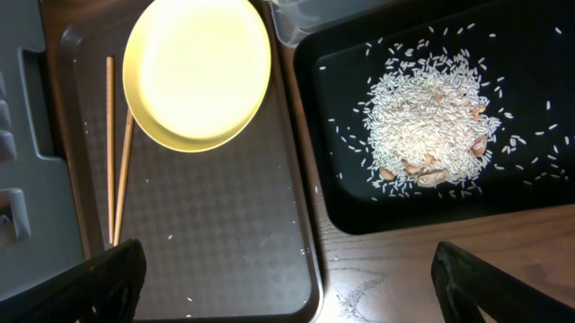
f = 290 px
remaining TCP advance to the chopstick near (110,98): 11.7 inches
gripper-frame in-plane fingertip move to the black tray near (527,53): 8.2 inches right and 2.0 inches up
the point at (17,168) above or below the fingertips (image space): Above
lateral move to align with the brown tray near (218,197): 3.1 inches left
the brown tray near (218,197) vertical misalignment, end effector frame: 4.2 inches down
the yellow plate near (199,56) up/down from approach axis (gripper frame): 1.6 inches up
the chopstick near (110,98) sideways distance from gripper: 8.9 inches left
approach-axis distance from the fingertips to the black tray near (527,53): 7.6 inches
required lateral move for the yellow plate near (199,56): Left
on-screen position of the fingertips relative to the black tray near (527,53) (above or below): Below
